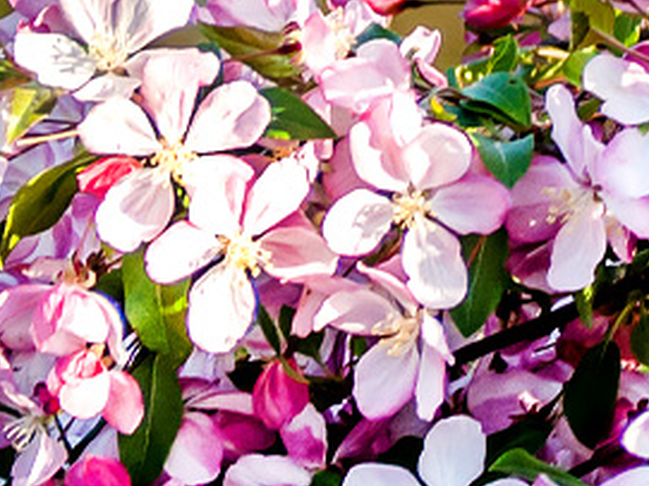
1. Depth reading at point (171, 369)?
Roughly 24.2 inches
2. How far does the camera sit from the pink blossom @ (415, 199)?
Roughly 24.0 inches
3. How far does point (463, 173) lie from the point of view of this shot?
Roughly 24.0 inches
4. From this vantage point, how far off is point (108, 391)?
Roughly 23.9 inches
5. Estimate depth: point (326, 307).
Roughly 24.1 inches
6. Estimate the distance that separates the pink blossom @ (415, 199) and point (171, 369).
Roughly 2.2 inches
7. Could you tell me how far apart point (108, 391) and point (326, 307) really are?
Roughly 1.7 inches
